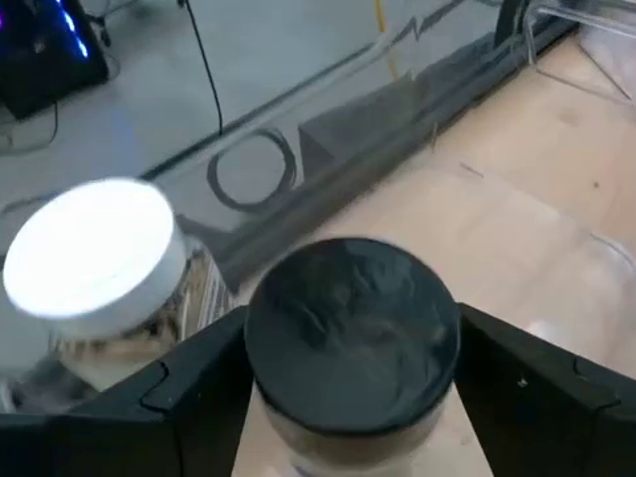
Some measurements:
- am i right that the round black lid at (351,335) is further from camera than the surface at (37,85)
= No
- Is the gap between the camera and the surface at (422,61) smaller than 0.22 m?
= No
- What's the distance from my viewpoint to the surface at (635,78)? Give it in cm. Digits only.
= 28.3
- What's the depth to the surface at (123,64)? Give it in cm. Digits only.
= 180.7
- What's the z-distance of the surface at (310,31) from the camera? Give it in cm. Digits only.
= 189.8
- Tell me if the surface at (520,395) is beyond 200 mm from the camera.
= No
